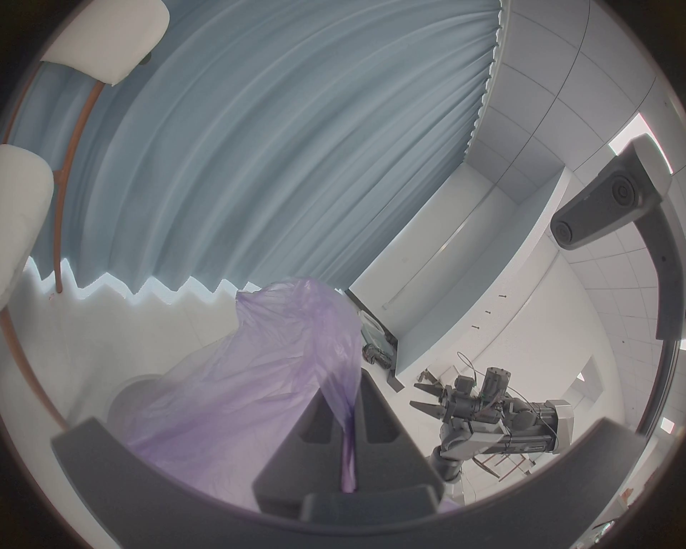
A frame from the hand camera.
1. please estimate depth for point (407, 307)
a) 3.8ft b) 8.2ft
b)
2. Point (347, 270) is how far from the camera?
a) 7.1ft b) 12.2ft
a)
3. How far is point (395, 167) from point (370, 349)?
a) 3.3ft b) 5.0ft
b)
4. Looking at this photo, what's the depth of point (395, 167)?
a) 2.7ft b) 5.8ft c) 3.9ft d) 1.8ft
c)
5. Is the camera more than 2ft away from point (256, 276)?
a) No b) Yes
b)
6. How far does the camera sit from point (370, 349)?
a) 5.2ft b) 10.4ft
a)
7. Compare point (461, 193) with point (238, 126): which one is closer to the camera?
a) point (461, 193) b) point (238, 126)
b)
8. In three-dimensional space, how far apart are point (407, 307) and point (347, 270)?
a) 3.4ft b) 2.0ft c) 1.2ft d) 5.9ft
a)
